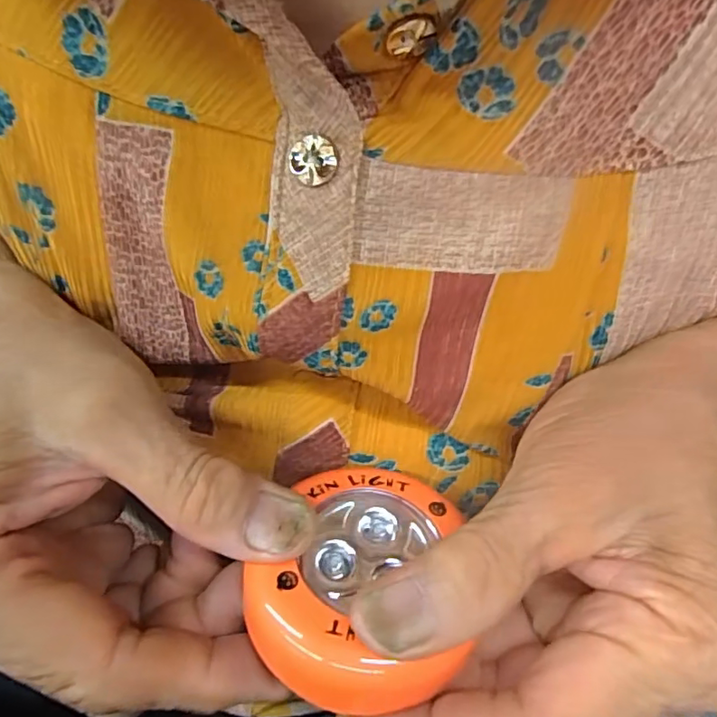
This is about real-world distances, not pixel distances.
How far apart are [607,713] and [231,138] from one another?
0.16 m

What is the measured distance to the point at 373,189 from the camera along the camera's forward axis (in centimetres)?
14.2

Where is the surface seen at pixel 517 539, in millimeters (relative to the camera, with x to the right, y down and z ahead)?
(37, 42, 129)

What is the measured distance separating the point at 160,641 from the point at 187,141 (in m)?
0.13

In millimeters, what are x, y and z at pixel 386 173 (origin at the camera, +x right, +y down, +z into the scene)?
(7, -47, 141)

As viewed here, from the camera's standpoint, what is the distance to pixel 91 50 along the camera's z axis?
0.495 feet

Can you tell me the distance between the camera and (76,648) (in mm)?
128

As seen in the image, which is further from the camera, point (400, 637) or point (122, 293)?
point (122, 293)

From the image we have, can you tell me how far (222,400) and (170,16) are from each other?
0.353 feet

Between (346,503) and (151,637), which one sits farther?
(346,503)

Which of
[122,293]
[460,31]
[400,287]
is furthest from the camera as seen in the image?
[122,293]

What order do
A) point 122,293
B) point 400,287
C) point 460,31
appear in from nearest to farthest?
point 460,31 → point 400,287 → point 122,293

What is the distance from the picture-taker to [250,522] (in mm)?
145

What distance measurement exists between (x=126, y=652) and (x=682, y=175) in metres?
0.18

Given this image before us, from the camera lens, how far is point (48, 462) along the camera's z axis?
0.468 ft

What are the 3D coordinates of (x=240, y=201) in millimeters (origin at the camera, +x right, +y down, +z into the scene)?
(-32, -43, 154)

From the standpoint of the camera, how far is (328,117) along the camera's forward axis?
138mm

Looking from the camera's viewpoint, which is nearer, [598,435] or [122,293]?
[598,435]

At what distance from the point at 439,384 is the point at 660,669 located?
83 millimetres

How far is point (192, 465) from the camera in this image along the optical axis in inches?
5.60

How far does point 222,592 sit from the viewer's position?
162mm

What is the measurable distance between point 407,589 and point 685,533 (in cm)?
6.5

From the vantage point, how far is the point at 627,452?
5.17 inches
